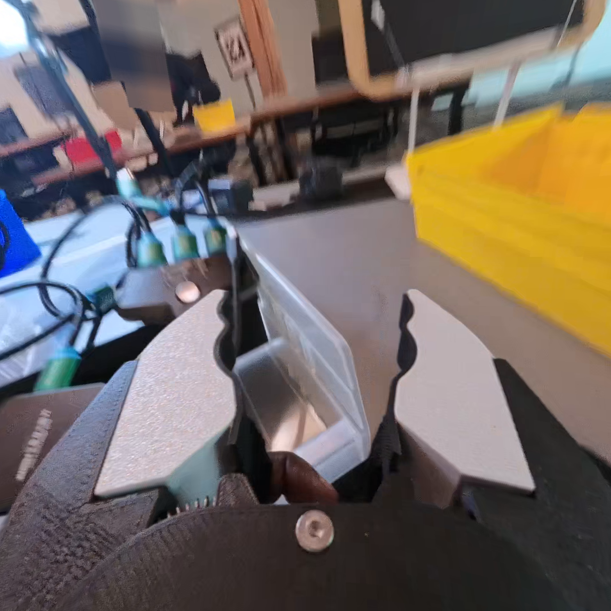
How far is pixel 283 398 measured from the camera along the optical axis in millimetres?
249

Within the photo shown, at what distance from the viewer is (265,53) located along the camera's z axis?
227.4 cm

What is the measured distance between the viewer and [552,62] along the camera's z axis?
12.435 ft

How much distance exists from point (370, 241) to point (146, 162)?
1.859 metres

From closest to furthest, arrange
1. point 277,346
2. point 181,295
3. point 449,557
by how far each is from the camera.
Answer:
point 449,557, point 181,295, point 277,346

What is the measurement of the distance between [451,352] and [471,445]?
0.031m

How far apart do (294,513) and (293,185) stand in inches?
27.62

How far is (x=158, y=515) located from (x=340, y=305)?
283 mm

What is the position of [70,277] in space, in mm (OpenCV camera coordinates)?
(-238, -27, 331)

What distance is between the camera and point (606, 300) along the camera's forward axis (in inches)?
7.86

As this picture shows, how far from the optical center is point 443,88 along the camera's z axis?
59.90 inches

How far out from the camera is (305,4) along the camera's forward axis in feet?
15.503

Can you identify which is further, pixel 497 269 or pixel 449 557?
pixel 497 269

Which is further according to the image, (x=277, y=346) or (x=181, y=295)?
(x=277, y=346)

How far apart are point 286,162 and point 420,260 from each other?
1.864 m

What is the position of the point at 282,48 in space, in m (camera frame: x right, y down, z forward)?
(-0.316, -3.631, 4.599)

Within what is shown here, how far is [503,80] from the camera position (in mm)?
3949

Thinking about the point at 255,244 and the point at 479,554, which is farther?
the point at 255,244

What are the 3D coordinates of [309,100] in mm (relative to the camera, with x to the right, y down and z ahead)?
(20, -977, 1534)

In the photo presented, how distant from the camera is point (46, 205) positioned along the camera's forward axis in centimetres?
205.8

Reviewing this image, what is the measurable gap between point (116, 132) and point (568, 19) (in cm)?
221.5

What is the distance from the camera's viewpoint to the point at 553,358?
0.224 meters

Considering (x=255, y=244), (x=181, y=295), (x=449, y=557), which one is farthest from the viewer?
(x=255, y=244)
